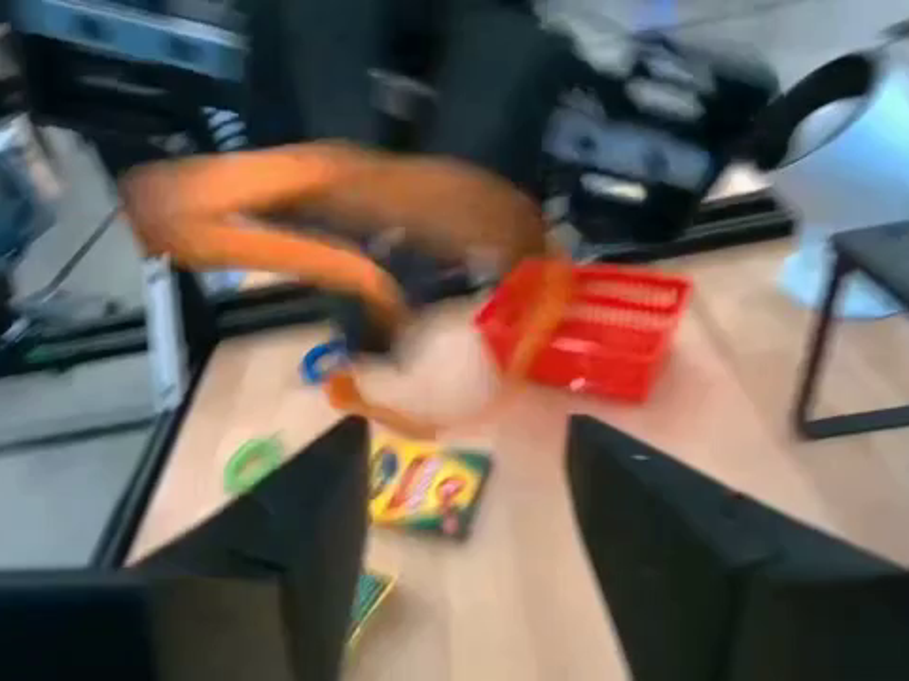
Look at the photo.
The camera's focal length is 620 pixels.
Right or left: which way to slide the gripper toward the red plastic bin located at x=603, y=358?
Answer:
right
Along the gripper's pointing direction, how far is the fingertip plane from the red plastic bin (centimeters)? Just the number.
Answer:
32.7
